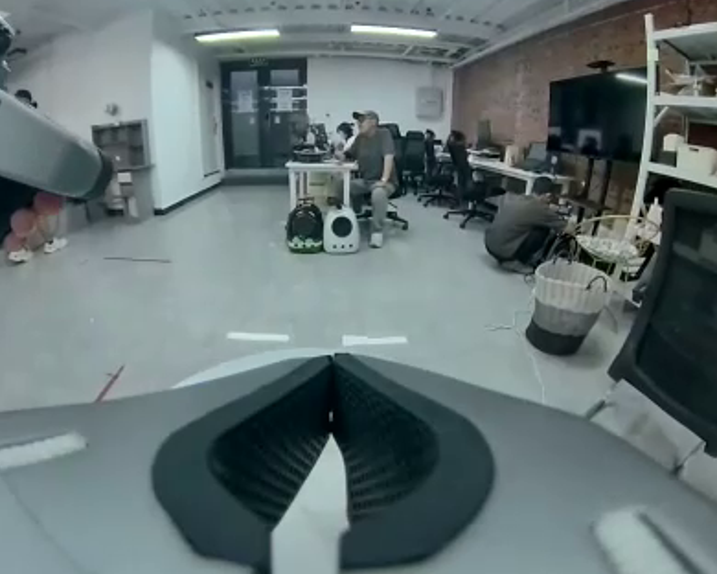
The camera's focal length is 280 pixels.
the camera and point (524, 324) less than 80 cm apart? No
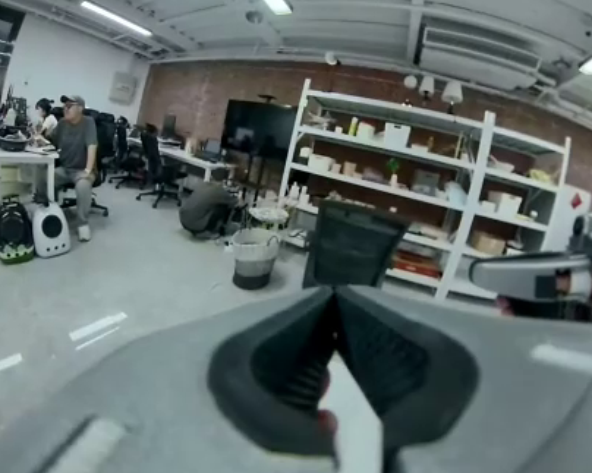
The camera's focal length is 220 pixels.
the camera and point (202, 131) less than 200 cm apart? No
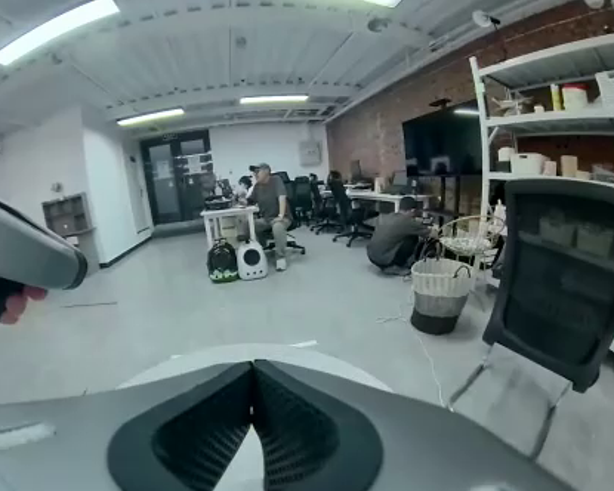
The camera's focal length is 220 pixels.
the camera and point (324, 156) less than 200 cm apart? No
